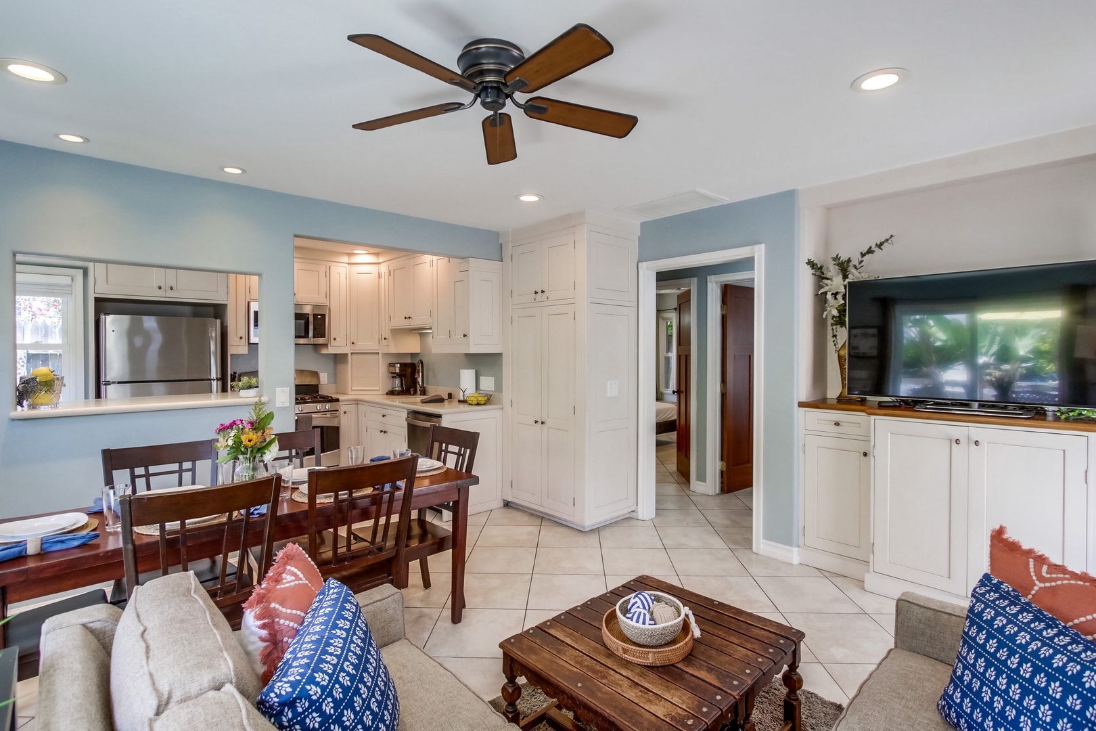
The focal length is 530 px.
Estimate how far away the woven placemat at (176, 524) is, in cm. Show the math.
Edges: (135, 532), (226, 518)
True span ≈ 33.8 cm
Apparent span = √((226 − 135)² + (532 − 518)²) = 92 px
Distance from the camera = focal length × true span / apparent span = 530 × 33.8 / 92 = 194.7 cm
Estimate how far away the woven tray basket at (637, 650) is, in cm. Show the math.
Edges: (601, 632), (692, 646)
True span ≈ 28.0 cm
Apparent span = √((692 − 601)² + (646 − 632)²) = 92 px
Distance from the camera = focal length × true span / apparent span = 530 × 28.0 / 92 = 161.3 cm
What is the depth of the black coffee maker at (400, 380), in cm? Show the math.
Edges: (401, 362), (401, 394)
True span ≈ 34.3 cm
Apparent span = 394 − 362 = 32 px
Distance from the camera = focal length × true span / apparent span = 530 × 34.3 / 32 = 568.1 cm
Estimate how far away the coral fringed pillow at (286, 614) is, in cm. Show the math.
Edges: (306, 554), (249, 659)
True span ≈ 26.8 cm
Apparent span = √((306 − 249)² + (659 − 554)²) = 119 px
Distance from the camera = focal length × true span / apparent span = 530 × 26.8 / 119 = 119.4 cm
